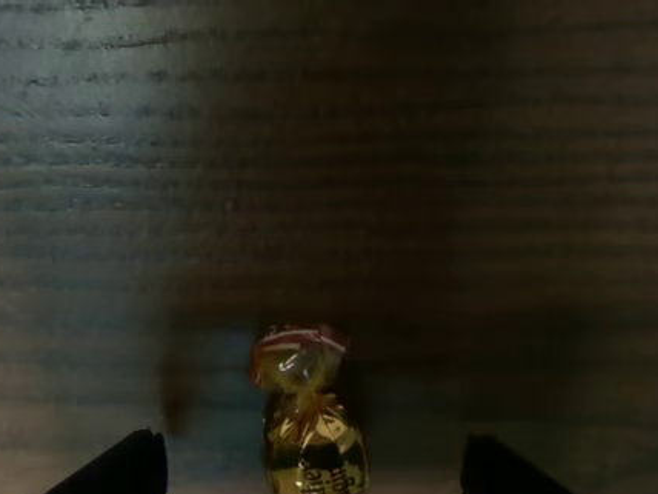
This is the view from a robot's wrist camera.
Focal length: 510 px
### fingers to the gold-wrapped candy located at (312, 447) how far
0.007 m

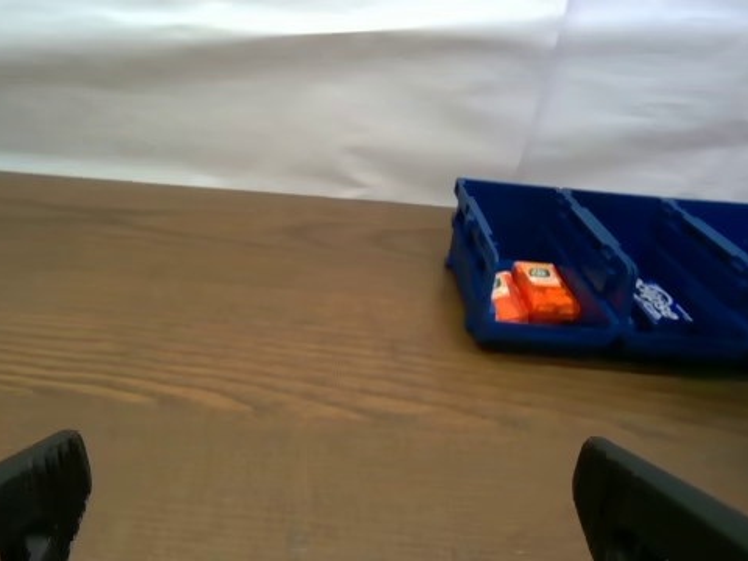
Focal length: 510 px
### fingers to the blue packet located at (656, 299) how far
0.425 m

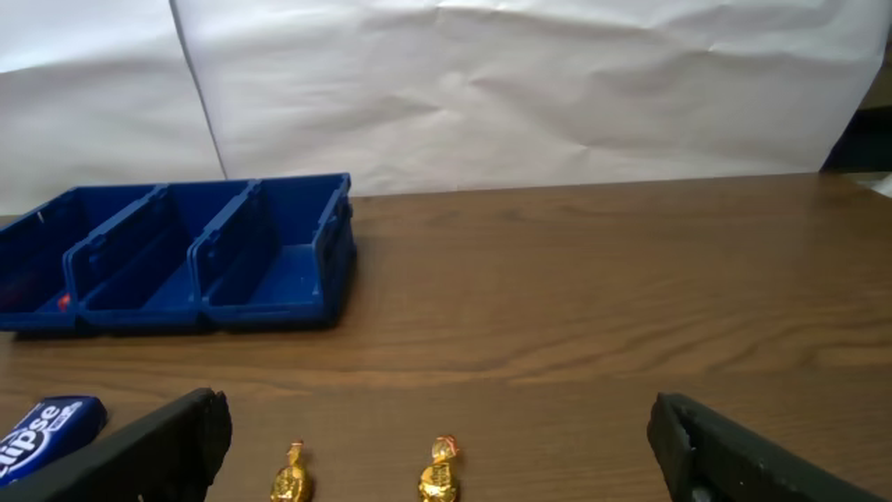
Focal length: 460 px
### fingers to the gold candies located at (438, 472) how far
0.179 m

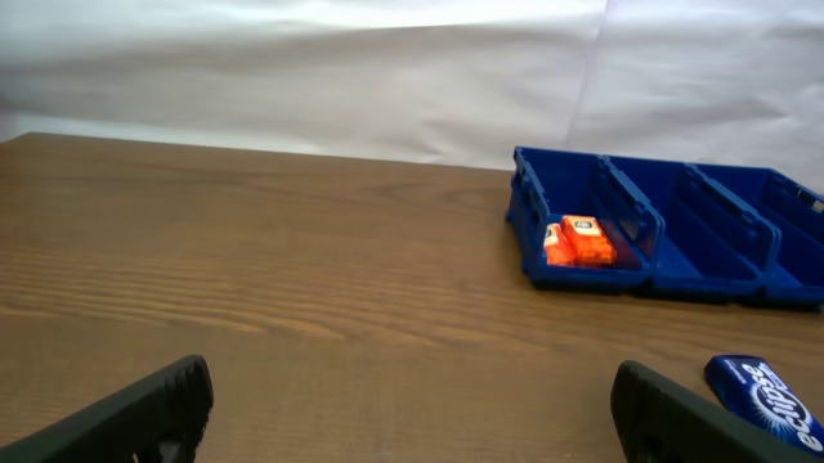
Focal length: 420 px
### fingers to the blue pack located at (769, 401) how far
0.304 m

